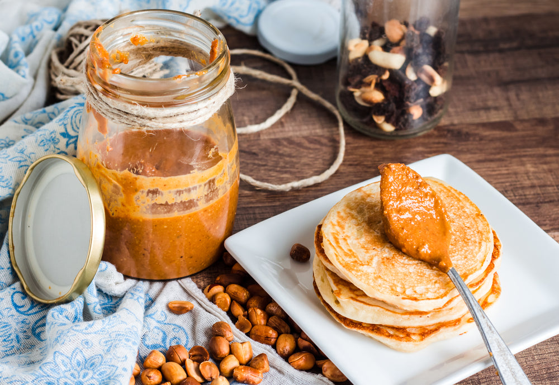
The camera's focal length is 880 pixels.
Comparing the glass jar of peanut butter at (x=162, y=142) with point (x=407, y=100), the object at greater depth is point (x=407, y=100).
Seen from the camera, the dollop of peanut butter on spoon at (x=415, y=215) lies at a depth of 0.455m.
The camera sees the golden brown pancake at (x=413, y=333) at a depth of 0.439m.
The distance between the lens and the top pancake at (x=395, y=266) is 0.443m.
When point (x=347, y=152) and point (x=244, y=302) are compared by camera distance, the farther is point (x=347, y=152).
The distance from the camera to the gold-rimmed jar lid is 0.476m.
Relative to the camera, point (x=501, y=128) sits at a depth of 0.621m.
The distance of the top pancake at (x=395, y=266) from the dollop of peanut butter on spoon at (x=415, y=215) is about 0.030m.
